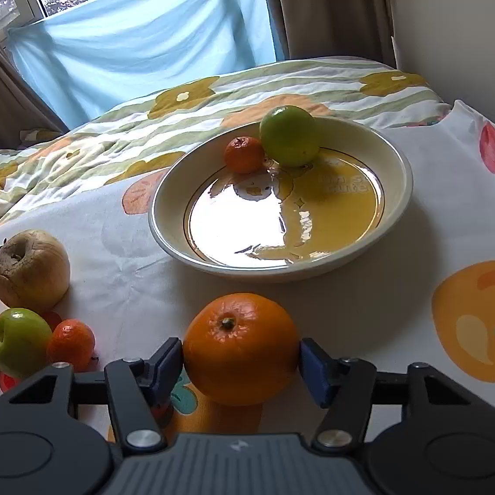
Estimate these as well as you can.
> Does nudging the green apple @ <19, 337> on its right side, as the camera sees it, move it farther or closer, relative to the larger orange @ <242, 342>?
Farther.
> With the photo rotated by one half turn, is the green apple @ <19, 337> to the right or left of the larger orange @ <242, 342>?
Right.
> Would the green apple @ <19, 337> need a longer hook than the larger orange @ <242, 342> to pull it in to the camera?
Yes.
